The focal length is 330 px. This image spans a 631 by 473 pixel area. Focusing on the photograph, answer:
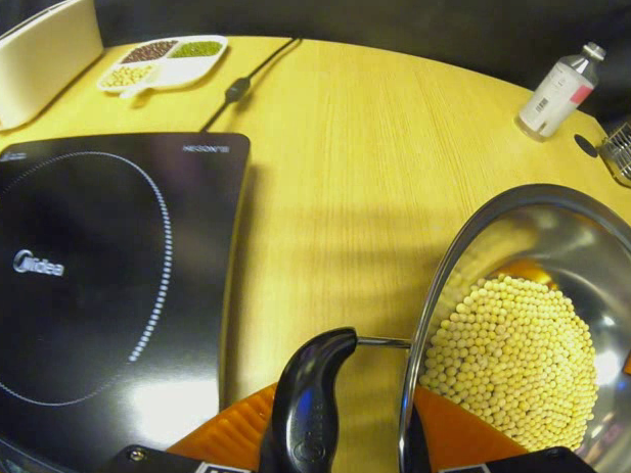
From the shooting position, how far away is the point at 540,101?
308 millimetres

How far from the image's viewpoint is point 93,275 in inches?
6.23

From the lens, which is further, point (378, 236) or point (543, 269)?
point (378, 236)

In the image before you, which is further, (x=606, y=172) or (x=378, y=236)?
(x=606, y=172)

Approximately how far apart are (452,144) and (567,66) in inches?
7.93

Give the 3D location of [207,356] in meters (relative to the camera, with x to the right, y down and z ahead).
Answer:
(-0.055, 0.066, 0.144)

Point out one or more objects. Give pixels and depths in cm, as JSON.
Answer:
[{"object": "bottle", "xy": [559, 92], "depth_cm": 27.6}, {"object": "pot", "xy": [546, 325], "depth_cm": 18.0}, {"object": "induction cooktop", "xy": [86, 284], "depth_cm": 15.5}]

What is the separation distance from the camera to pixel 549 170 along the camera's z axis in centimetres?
32.5

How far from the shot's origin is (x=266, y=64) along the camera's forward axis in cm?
35.4

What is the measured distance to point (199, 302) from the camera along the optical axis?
0.16 m

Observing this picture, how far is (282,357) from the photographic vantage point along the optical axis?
191 millimetres

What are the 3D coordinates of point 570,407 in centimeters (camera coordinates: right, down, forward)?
(17.7, 13.7, 14.6)

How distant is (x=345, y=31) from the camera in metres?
0.39

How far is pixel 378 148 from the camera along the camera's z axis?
29.6cm

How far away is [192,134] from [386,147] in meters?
0.18

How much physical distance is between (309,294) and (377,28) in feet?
1.41

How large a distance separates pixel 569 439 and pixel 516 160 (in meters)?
0.33

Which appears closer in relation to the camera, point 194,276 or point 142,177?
point 194,276
